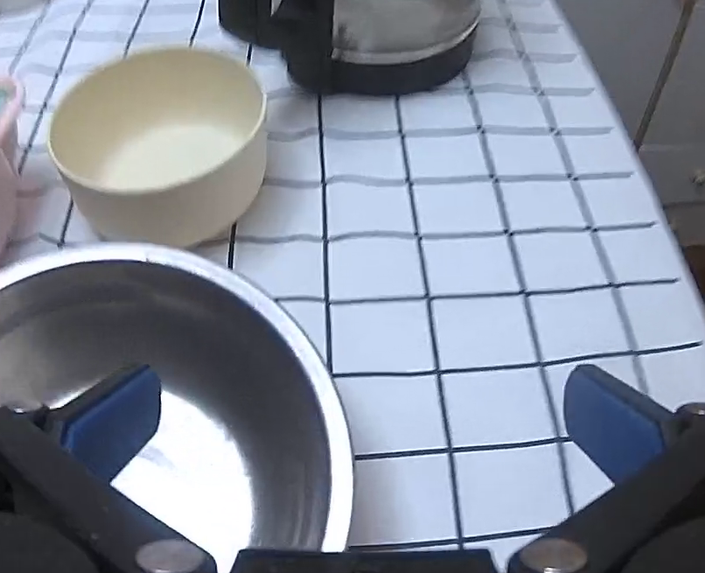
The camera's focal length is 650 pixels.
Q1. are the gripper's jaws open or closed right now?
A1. wide open

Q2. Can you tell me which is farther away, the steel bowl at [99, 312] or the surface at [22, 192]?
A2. the surface at [22, 192]

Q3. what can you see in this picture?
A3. an open gripper with blue pads is over a table with a white and black checked cloth, with a shiny metal bowl, a cream-coloured bowl, part of a pink item and the lower part of a silver and black kettle-like object.

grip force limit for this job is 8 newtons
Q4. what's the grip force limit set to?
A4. 8 newtons

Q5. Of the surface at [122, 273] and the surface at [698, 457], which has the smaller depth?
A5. the surface at [698, 457]

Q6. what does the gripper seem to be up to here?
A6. it seems to be moving in to handle one of the things on the table, though it's not clear which.

